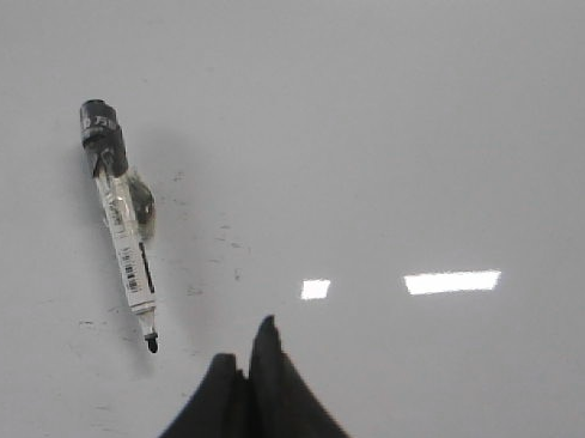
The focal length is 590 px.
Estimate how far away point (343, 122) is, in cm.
34.2
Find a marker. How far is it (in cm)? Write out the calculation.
Position in the image: (121, 186)
Edge pixels: (97, 99), (155, 302)
Span in pixels = sqrt((155 - 97)^2 + (302 - 99)^2) = 211 px
Real span: about 11.2 cm
Distance from the camera = focal length * real span / span in pixels = 590 * 11.2 / 211 = 31.3 cm
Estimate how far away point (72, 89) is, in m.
0.349
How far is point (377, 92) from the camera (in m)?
0.343
